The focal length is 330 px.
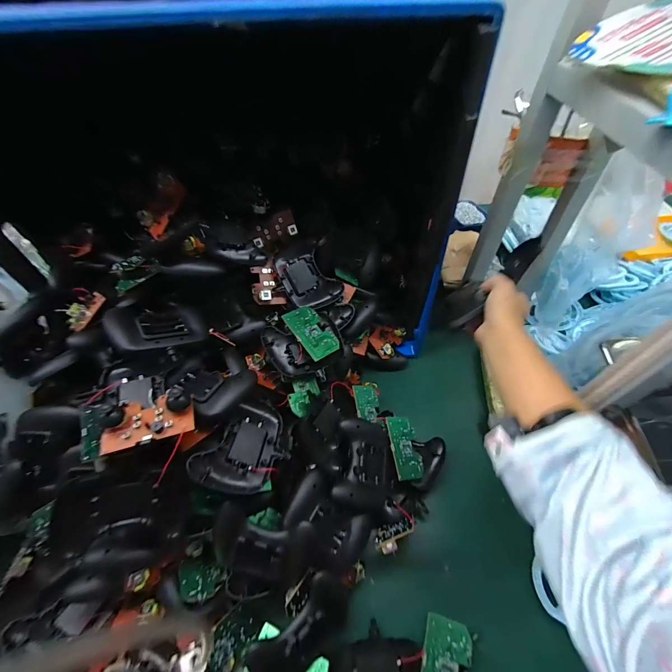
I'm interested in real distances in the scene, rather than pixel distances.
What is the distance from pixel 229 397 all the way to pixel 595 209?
2.274 ft

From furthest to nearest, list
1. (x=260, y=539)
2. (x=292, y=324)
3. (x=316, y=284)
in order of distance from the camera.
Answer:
(x=316, y=284) → (x=292, y=324) → (x=260, y=539)

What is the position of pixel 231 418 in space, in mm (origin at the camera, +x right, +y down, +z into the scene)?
(-134, 105, 425)

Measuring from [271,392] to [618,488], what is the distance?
39.9cm

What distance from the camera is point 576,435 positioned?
0.28m

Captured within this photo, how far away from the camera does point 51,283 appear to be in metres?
0.49

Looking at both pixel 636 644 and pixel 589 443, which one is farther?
pixel 589 443

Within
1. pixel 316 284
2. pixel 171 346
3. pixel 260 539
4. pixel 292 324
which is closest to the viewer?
pixel 260 539

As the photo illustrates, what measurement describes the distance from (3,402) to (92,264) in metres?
0.25

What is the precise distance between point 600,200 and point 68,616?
1.00 metres

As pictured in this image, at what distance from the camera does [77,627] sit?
0.41 m

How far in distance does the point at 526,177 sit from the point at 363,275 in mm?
288

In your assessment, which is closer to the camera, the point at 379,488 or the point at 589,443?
the point at 589,443

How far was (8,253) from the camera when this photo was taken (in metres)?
0.48

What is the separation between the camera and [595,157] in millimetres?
496

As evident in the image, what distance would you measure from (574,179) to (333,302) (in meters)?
0.43

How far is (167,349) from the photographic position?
0.43 m

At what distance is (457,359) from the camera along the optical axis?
2.400 feet

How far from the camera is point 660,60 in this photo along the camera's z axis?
0.968 feet

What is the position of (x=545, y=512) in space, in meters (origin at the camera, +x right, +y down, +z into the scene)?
(0.166, 0.140, 0.264)

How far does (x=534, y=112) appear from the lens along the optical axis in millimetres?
438

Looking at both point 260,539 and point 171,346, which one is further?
point 171,346

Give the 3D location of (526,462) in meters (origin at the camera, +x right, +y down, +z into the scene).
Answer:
(0.160, 0.107, 0.280)
